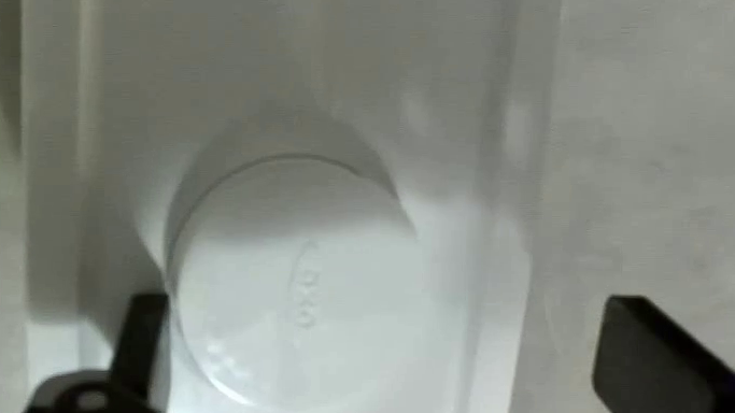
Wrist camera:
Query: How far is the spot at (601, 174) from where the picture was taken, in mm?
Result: 383 millimetres
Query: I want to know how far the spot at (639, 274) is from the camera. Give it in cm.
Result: 40.5 centimetres
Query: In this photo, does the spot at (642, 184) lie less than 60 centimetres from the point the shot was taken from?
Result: yes
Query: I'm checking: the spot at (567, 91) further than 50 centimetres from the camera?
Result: no
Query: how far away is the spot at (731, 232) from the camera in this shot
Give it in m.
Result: 0.419 metres
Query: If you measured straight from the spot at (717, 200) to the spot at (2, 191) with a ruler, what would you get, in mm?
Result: 329 millimetres
